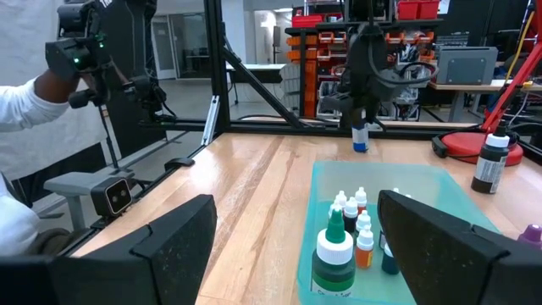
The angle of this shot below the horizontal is 22°.
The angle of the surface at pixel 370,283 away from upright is 89°.
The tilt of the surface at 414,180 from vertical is 0°.
